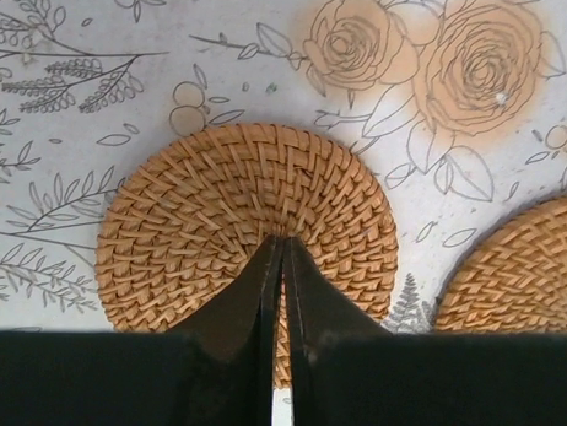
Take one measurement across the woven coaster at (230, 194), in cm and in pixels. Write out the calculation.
True size ≈ 9.0 cm
Edge pixels: (101, 232), (391, 217)
Apparent size = √((391 − 101)² + (232 − 217)²) = 290 px
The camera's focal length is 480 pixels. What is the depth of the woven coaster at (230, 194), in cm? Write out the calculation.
Distance = focal length × true size / apparent size = 480 × 9.0 / 290 = 14.9 cm
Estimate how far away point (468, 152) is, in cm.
15.4
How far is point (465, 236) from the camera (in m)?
0.166
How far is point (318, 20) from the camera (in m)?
0.132
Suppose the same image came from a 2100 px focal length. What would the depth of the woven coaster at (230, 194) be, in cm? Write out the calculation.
Distance = focal length × true size / apparent size = 2100 × 9.0 / 290 = 65.2 cm
